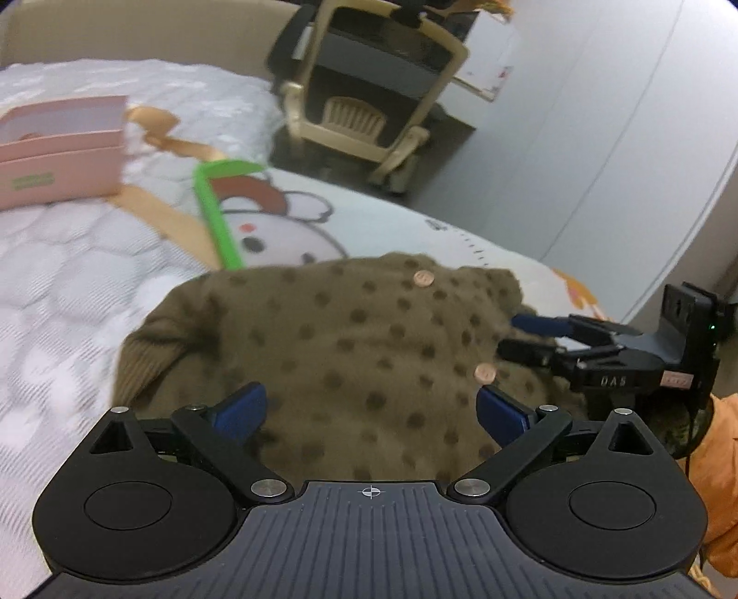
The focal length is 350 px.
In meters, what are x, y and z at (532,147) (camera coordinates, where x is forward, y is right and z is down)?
(1.115, 0.615, -0.600)

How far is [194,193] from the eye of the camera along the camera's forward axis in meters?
0.299

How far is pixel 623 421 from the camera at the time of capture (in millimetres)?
72

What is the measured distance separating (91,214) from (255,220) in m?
0.160

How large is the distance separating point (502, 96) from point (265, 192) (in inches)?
57.29

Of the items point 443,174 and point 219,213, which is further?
point 443,174

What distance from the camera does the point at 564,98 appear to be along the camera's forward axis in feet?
3.122

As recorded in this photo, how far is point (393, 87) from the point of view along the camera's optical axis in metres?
0.918

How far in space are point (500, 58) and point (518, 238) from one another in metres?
0.943

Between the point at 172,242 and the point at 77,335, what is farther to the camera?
the point at 172,242

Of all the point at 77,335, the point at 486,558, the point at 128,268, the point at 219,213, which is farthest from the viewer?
the point at 219,213

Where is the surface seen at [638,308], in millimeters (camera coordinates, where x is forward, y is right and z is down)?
(714, 709, 9)

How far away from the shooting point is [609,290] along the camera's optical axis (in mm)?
809

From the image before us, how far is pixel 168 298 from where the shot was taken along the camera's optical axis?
0.560 feet

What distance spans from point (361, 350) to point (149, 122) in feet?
1.237

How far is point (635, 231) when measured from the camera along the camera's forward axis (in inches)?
28.72

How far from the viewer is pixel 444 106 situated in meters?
1.338
